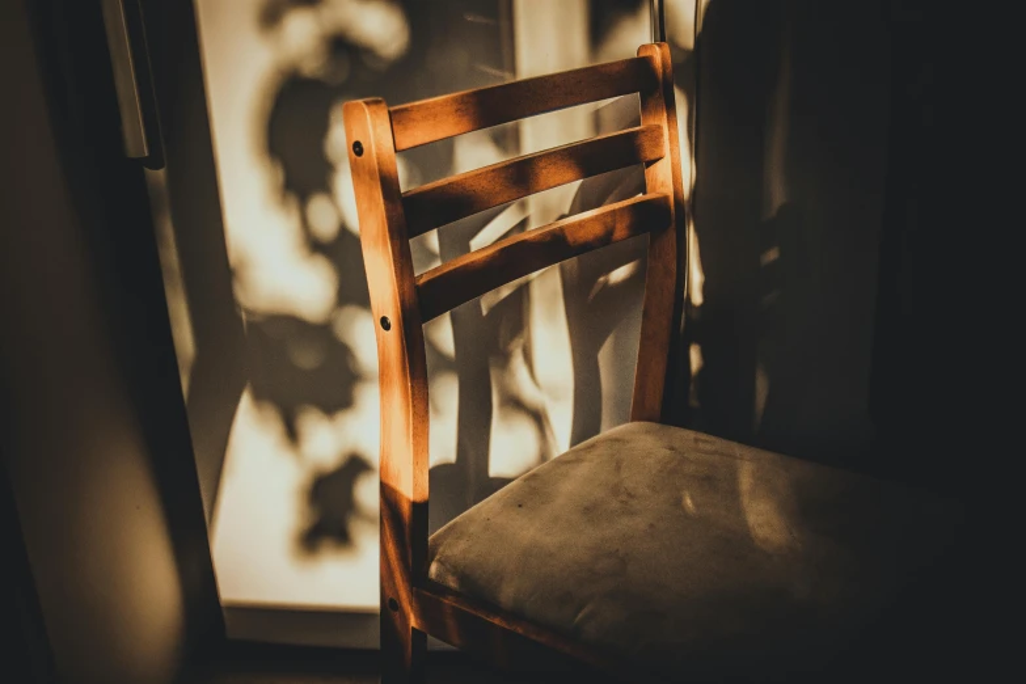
Operator: Next: overall length of the upholstered seat cushion at pixel (692, 549). Measure in cm.
Robot: ~46 centimetres
Operator: Verify: width of the chair backrest > 60 centimetres?
Robot: no
Operator: How far from the camera would you say the upholstered seat cushion at pixel (692, 549) is (cm)?
Robot: ~114 centimetres
Operator: distance from camera to the horizontal chair slat at pixel (528, 176) (cm)?
Robot: ~120 centimetres
